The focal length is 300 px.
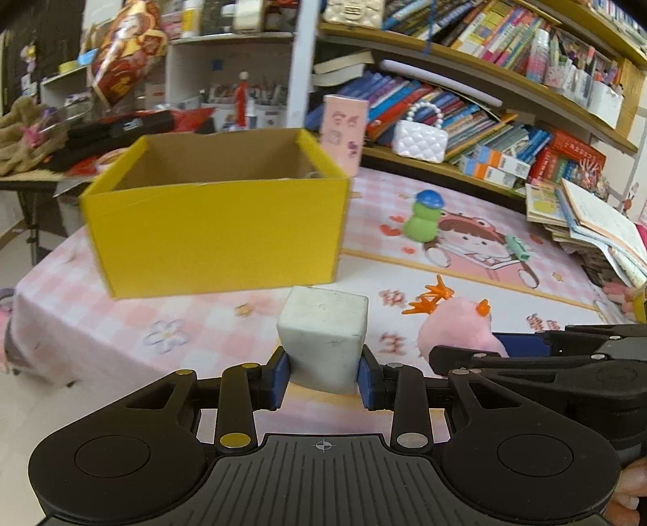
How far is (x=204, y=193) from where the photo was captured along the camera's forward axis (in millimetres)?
221

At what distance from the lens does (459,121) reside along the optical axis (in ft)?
2.034

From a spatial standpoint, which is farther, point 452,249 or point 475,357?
point 452,249

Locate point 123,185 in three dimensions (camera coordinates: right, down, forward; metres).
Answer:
(-0.226, -0.105, 0.271)

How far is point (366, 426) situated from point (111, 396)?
20.4 cm

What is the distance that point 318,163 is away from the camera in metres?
0.325

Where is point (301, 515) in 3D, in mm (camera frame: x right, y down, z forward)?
(-4, 40, 40)

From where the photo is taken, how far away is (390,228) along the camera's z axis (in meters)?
0.444

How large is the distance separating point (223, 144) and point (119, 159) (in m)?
0.163

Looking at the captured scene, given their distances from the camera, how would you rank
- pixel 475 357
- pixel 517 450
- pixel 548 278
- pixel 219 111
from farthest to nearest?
pixel 219 111
pixel 548 278
pixel 475 357
pixel 517 450

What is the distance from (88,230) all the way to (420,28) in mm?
753

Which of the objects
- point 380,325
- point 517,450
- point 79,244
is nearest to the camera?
point 517,450

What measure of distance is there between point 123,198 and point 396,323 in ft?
0.901

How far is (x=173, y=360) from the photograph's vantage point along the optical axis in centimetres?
22.3

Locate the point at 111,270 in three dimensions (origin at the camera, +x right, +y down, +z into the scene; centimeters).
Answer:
(-20.5, -0.8, 23.6)

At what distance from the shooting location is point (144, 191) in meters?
0.203

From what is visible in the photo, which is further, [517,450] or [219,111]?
[219,111]

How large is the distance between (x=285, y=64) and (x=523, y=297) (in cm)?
92.0

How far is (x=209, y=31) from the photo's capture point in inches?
22.82

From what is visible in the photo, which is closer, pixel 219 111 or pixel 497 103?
pixel 497 103

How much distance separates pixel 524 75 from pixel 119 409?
874mm

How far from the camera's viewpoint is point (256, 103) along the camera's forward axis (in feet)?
2.485

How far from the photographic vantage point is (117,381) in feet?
0.645
